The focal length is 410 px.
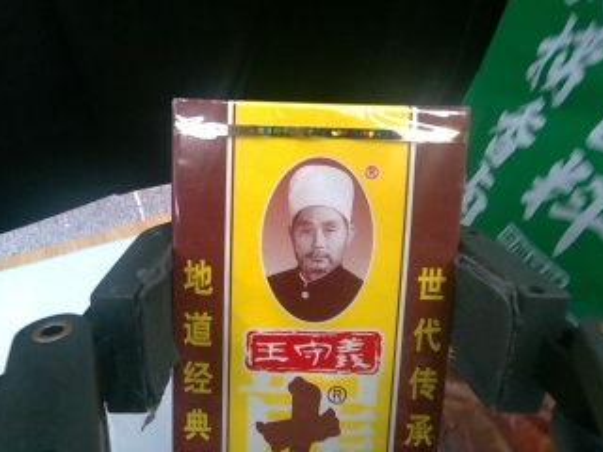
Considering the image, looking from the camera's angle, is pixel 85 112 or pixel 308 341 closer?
pixel 308 341

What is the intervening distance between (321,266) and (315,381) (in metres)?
0.025

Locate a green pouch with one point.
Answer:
(588, 142)

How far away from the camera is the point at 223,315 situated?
0.084 metres

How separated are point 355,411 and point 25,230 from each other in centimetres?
144.7

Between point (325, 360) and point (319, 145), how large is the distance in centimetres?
4.5

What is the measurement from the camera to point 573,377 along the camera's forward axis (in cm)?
6.5

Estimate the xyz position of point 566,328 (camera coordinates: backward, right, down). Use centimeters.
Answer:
(-7.1, 4.3, 1.7)

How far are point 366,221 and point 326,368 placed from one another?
0.032m

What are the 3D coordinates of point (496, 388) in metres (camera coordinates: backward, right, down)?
(-0.074, 0.034, 0.029)

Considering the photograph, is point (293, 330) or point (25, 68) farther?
point (25, 68)

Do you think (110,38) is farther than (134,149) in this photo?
No

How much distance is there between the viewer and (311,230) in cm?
8.4

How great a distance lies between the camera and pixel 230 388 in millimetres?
86

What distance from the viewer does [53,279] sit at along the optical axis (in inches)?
11.22

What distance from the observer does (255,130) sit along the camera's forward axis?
8.1 centimetres

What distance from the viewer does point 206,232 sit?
0.082m

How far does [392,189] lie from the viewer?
85 mm
